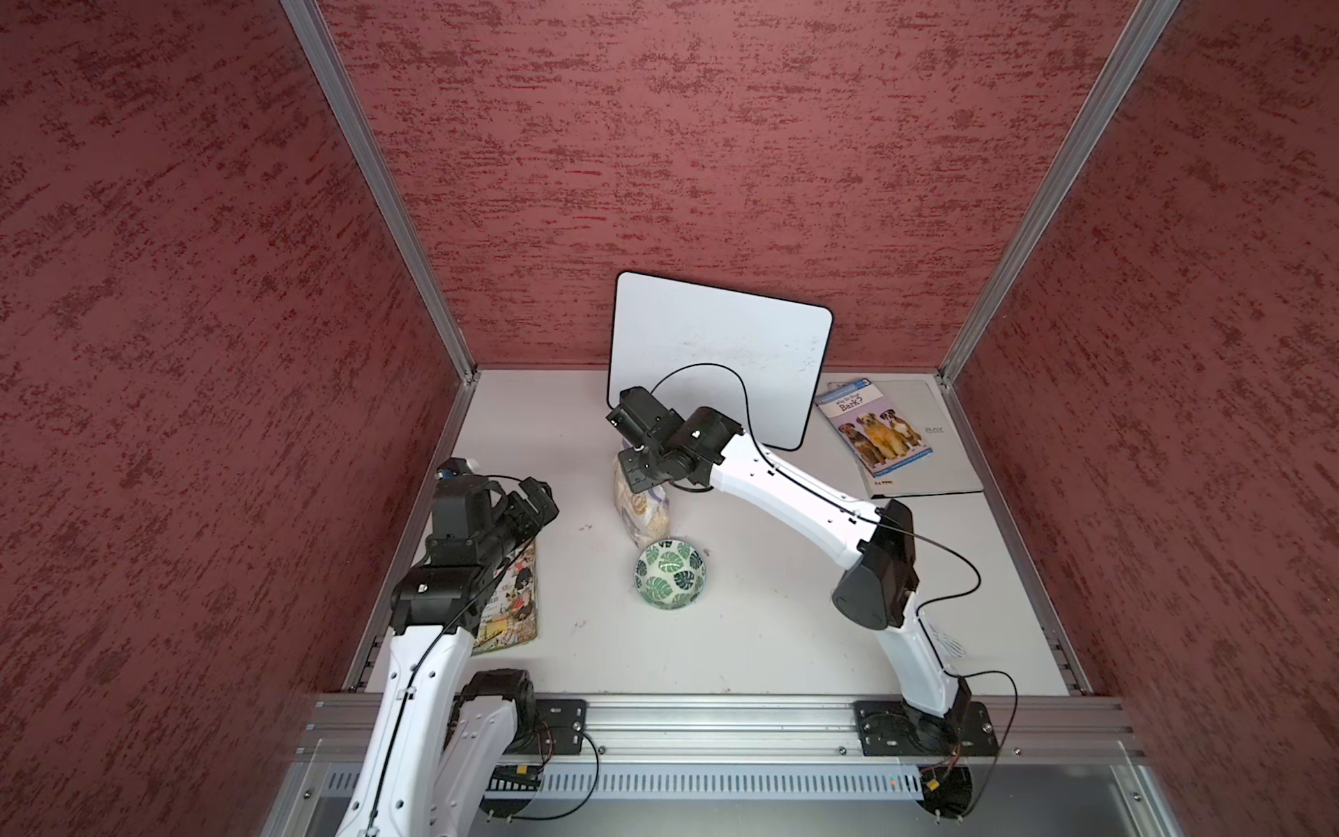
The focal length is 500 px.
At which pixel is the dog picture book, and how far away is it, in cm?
(886, 441), 107.6 cm
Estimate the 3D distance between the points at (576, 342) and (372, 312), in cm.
43.3
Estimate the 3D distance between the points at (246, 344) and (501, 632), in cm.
55.3
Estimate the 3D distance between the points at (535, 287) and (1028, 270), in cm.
101.0
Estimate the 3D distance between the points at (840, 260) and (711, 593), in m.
0.706
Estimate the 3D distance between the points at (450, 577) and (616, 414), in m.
0.254
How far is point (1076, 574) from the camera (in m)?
0.870
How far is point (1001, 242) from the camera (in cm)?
100.9
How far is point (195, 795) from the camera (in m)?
0.581
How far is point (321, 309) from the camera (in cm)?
77.4
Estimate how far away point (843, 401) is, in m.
1.139
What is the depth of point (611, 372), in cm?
105.5
